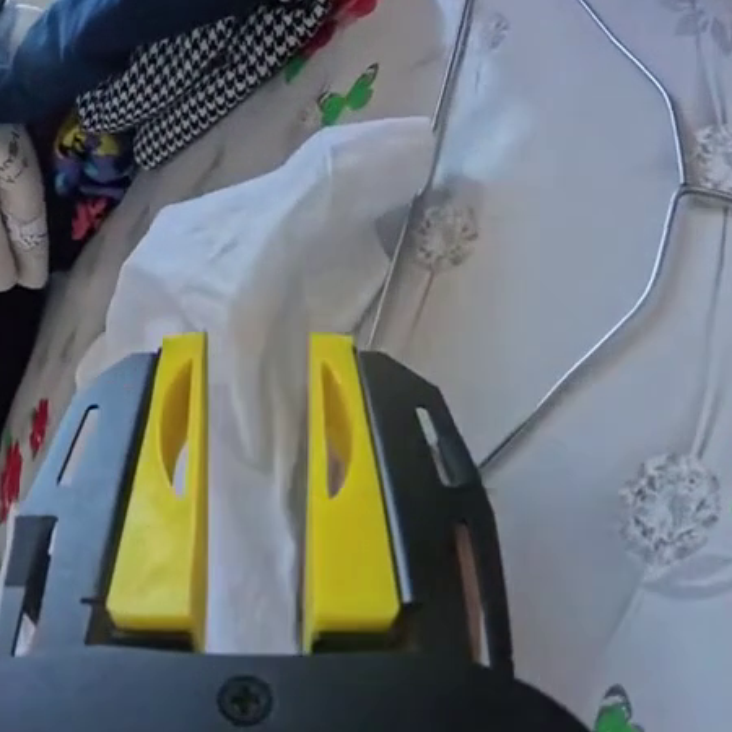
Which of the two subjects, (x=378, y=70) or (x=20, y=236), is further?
(x=20, y=236)

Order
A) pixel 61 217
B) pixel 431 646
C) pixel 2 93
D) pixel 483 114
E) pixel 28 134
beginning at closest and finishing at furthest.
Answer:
pixel 431 646, pixel 483 114, pixel 2 93, pixel 28 134, pixel 61 217

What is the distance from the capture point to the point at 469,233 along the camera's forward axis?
224mm

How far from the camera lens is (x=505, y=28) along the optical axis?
9.15 inches

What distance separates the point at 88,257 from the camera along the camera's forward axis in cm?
58.1

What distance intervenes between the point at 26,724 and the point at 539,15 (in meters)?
0.340

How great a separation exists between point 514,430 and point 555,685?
0.104 metres

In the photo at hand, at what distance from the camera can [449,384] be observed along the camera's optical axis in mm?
213

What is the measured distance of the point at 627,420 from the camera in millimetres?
167

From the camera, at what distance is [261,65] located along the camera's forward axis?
35.4 centimetres

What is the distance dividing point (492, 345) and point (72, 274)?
683 millimetres

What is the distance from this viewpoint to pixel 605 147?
190mm

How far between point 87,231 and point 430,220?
0.563m

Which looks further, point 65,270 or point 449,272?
point 65,270

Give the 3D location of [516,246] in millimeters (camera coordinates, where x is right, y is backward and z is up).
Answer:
(72, -209, 54)

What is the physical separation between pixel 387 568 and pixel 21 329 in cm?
87.0

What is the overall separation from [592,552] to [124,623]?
6.50 inches

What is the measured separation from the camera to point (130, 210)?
1.670 feet

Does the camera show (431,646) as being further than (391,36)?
No

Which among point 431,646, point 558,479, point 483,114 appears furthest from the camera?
point 483,114

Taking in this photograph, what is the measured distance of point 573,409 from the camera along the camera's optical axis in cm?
18.0

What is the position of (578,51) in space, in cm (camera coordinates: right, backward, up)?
(12.5, -20.3, 16.0)

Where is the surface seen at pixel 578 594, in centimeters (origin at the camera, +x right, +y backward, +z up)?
(8.6, -15.9, -8.5)
